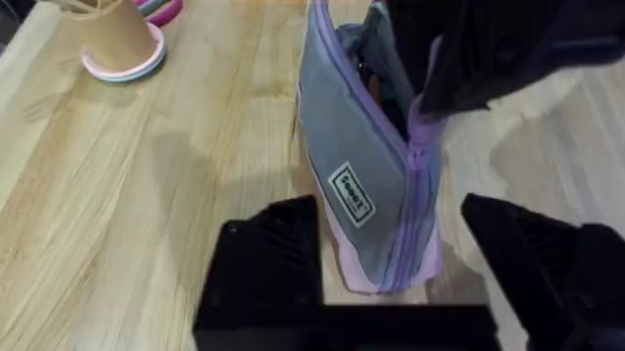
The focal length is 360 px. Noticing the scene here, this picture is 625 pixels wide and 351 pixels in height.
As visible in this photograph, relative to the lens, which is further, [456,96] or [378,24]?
[378,24]

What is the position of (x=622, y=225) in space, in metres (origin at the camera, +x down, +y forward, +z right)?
(0.036, 0.276, 0.243)

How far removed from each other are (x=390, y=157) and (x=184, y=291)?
0.568ft

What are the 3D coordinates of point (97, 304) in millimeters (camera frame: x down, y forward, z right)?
(89, 251, -150)

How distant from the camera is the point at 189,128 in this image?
324 mm

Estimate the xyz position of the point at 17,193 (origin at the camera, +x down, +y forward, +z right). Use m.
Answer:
(0.012, 0.294, -0.242)

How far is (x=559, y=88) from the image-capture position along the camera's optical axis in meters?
0.34

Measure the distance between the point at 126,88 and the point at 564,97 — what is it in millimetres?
423

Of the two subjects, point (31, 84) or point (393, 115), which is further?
point (31, 84)

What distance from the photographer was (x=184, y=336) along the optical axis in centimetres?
24.0

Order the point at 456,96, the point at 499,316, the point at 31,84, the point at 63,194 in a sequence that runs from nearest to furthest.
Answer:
the point at 456,96 < the point at 499,316 < the point at 63,194 < the point at 31,84

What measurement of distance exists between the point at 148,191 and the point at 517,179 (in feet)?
1.00

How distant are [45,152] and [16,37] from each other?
6.73 inches

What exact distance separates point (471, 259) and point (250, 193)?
0.18 metres

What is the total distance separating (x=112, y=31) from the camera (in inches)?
12.16

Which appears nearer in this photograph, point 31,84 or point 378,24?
point 378,24

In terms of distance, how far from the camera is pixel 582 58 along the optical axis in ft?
0.26

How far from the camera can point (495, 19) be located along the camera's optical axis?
82mm

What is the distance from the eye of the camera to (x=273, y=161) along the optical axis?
1.004 feet

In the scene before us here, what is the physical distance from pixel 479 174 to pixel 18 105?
428 mm

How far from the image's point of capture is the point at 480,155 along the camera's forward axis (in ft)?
1.01

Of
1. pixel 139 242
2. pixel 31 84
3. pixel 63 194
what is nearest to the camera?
pixel 139 242

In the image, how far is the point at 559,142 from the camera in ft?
1.03
